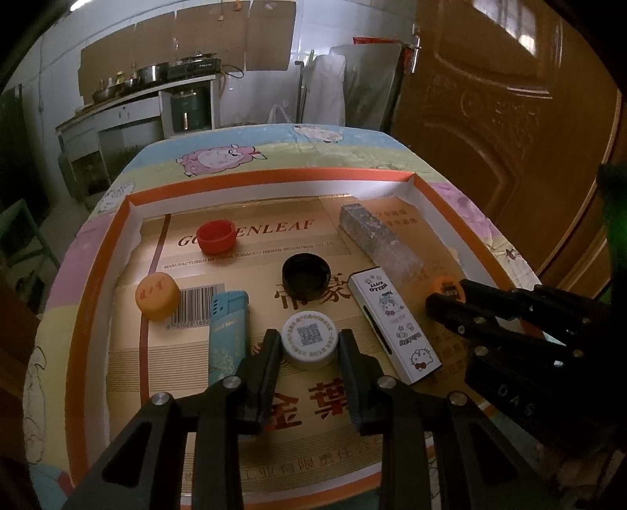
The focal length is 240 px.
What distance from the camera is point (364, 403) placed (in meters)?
0.072

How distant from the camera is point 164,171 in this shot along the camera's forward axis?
0.264m

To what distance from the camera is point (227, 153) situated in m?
0.302

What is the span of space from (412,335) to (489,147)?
63.5 centimetres

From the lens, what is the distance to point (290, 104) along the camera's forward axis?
1525mm

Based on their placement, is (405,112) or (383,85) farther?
(383,85)

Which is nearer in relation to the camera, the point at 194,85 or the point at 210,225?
the point at 210,225

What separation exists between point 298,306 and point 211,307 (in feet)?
0.167

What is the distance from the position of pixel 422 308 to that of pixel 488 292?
0.167ft

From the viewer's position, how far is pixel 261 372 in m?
0.086

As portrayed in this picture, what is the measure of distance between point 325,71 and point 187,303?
131.4cm

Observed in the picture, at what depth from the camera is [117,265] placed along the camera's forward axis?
0.460 feet

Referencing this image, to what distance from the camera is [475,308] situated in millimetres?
115

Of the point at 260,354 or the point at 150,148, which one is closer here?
the point at 260,354

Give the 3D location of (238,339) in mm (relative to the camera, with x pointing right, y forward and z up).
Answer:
(-37, 114, -33)

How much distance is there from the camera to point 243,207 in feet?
0.677

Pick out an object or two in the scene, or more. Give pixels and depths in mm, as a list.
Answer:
- tray (133,219): 170 mm
- white cap (310,339): 116 mm

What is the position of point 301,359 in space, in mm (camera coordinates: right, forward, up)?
(-5, 110, -41)
